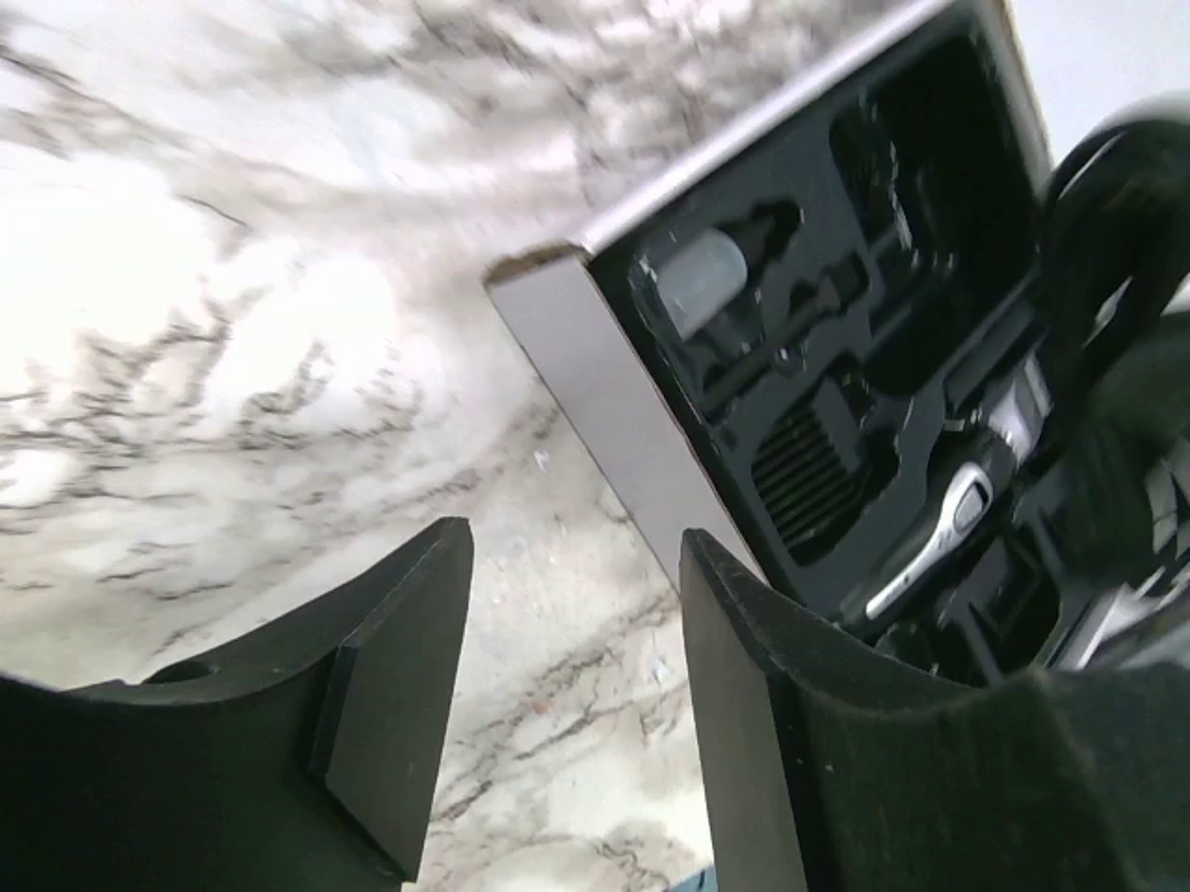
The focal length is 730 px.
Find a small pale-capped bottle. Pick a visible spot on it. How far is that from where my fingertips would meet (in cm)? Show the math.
Where the fingertips would meet: pixel (568, 546), depth ~ 14.9 cm
Small pale-capped bottle: pixel (703, 279), depth ~ 20.7 cm
Forward = object depth - fingertip depth = 20.7 - 14.9 = 5.8 cm
Right of the fingertips ~ 3.6 cm
Down from the fingertips ~ -6.9 cm
Straight-line distance = sqrt(forward**2 + right**2 + down**2) = sqrt(5.8**2 + 3.6**2 + (-6.9)**2) = 9.7 cm
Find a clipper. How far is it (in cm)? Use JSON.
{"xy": [938, 532], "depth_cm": 27.5}
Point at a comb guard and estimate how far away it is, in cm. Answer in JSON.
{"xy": [800, 476], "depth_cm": 23.5}
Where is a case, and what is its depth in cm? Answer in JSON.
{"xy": [595, 407], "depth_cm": 22.7}
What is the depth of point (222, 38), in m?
0.188
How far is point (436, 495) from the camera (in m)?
0.224
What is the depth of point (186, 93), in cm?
18.5
